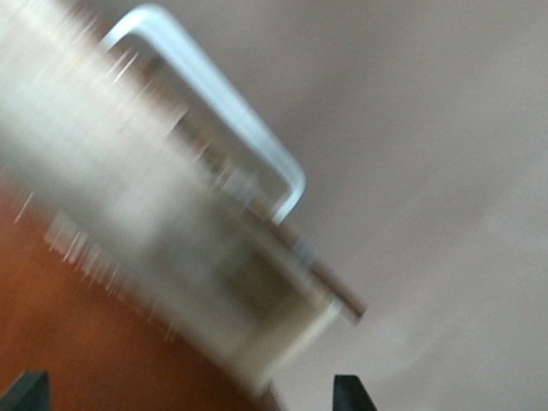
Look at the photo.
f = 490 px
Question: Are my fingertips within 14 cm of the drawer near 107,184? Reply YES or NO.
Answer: NO

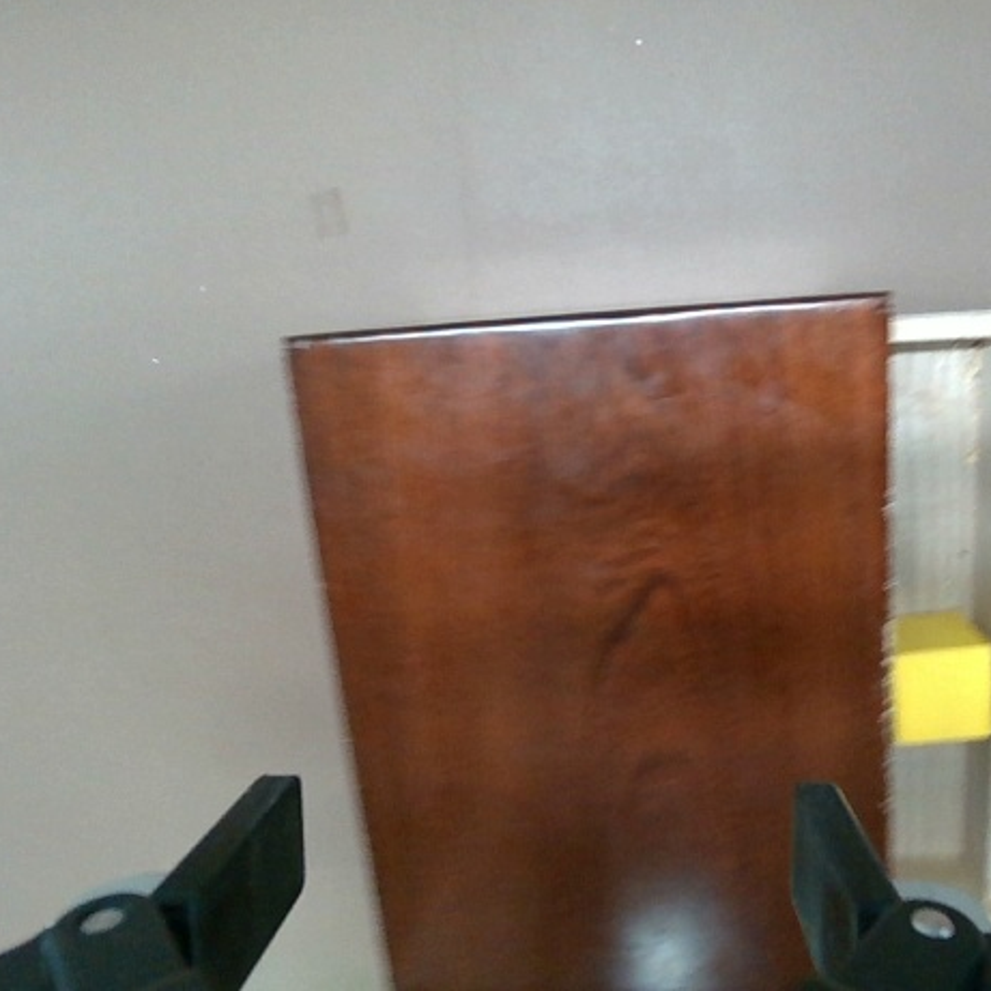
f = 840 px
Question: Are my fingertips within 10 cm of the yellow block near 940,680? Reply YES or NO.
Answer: NO

